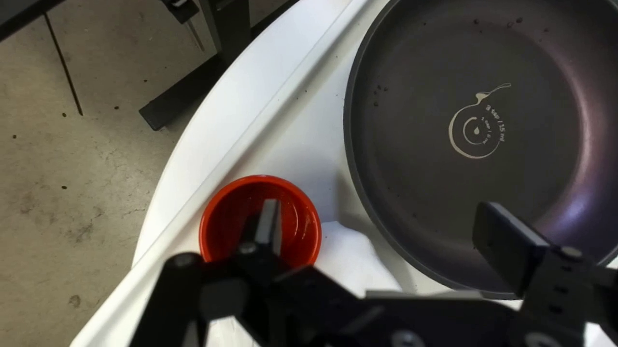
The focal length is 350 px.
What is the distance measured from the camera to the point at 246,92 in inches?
13.75

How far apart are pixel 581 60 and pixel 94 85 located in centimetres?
116.6

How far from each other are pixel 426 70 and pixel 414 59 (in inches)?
0.66

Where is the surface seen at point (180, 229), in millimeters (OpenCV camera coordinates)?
(-117, 51, 321)

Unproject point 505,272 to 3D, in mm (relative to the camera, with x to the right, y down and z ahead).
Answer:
(76, 38, 138)

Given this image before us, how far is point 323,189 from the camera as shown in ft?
1.16

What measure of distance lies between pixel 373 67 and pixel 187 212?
22.2cm

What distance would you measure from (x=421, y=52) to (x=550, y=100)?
152 millimetres

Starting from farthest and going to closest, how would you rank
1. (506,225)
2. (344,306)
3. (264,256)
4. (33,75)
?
(33,75)
(506,225)
(264,256)
(344,306)

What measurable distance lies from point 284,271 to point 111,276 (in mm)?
1182

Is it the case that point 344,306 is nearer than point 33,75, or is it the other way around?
point 344,306

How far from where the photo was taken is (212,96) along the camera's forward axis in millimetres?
348

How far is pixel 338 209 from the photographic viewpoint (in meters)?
0.36

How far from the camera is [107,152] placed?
3.516 feet

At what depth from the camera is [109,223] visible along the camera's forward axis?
107.8cm

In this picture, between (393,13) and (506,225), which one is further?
(393,13)

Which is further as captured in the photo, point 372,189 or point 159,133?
point 159,133

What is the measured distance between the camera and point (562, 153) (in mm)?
381

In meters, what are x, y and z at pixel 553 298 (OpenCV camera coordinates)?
(0.060, 0.031, 0.088)

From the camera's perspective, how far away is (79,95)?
1.06m

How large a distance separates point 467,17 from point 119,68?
1033mm

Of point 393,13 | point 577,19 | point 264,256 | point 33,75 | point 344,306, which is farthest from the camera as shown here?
point 33,75

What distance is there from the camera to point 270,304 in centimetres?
9.7
